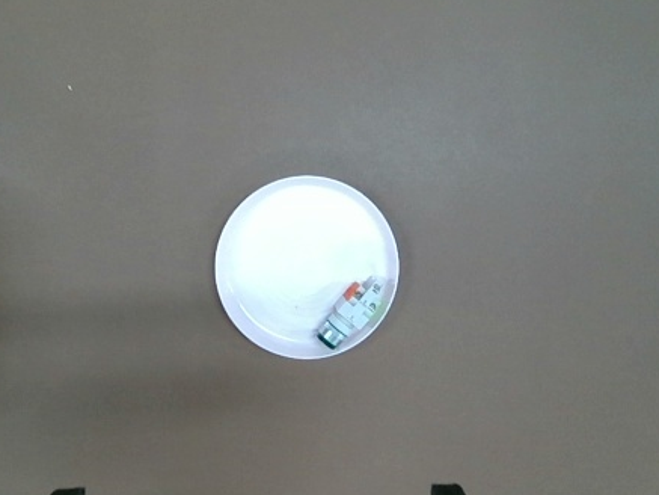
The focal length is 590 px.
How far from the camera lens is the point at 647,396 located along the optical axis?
633 millimetres

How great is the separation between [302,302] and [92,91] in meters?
0.30

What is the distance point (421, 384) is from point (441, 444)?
0.233 ft

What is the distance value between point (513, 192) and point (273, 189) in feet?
0.80

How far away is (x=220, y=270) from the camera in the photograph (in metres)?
0.58

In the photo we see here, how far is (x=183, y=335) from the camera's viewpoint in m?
0.60

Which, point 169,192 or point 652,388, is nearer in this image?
point 169,192

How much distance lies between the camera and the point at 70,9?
0.57 meters

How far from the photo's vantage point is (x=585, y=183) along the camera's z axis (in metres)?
0.61

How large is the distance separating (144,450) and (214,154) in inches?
12.68

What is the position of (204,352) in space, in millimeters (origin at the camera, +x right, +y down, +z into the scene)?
(-132, 110, 601)

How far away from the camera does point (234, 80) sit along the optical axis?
58.8 cm

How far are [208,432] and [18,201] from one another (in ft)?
1.02

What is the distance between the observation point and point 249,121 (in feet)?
1.94

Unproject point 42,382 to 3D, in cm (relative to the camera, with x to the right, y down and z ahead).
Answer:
(-30.4, 14.3, 59.3)

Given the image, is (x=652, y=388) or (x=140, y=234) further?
(x=652, y=388)

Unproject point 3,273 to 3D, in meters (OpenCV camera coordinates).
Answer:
(-0.338, 0.027, 0.584)

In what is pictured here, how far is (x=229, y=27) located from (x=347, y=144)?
163mm

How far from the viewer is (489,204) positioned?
610mm

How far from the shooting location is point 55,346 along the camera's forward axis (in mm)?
592
